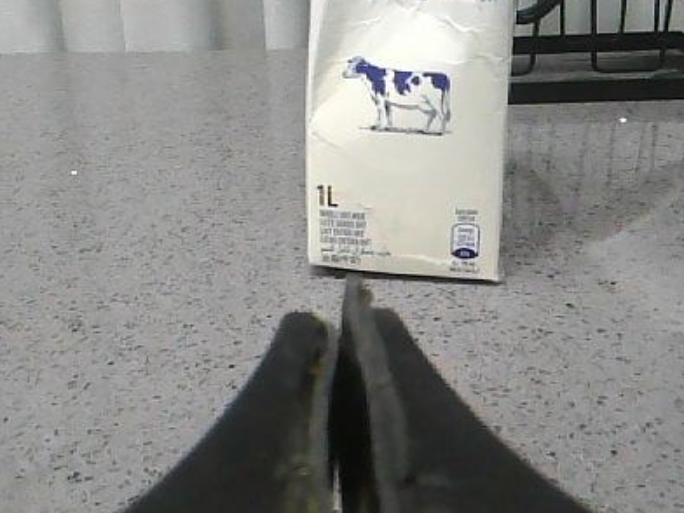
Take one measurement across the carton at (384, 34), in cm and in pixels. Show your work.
Actual size ~ 6.9 cm
Opposite edges: (309, 33), (509, 36)
Apparent size = sqrt((509 - 309)**2 + (36 - 33)**2) = 200 px
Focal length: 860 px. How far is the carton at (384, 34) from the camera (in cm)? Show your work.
Distance = focal length * actual size / apparent size = 860 * 6.9 / 200 = 29.7 cm
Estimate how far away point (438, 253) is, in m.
0.325
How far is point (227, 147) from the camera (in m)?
0.490
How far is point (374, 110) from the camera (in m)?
0.309
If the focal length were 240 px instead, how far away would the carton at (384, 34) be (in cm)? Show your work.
Distance = focal length * actual size / apparent size = 240 * 6.9 / 200 = 8.3 cm
